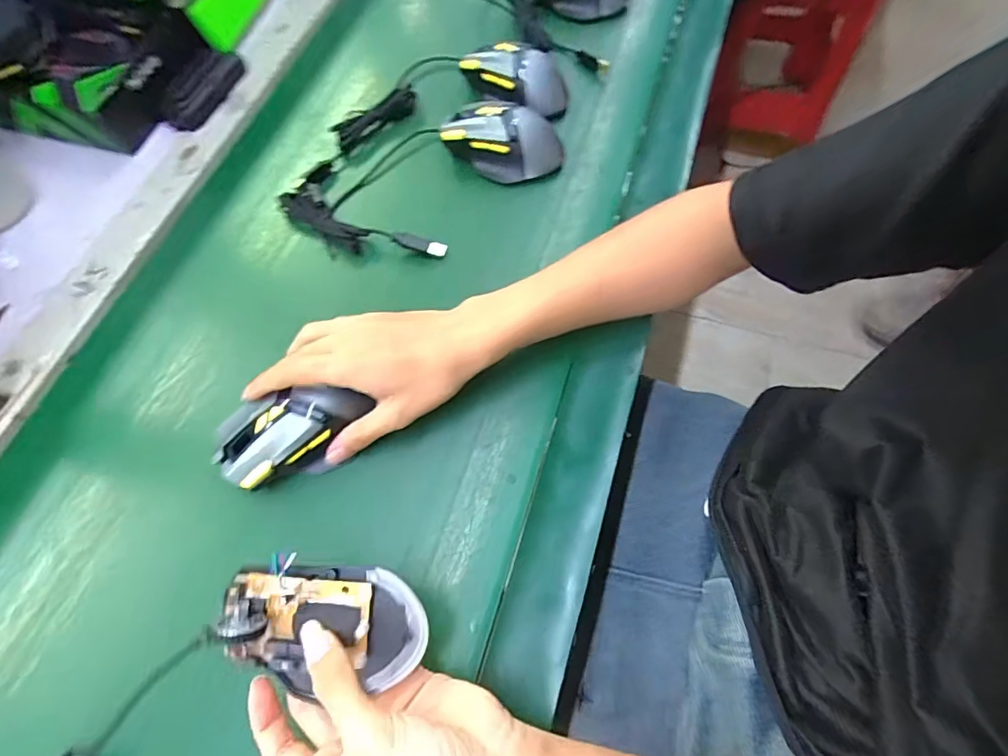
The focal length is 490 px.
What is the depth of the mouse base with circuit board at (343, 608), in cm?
26.2
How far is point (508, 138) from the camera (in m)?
0.451
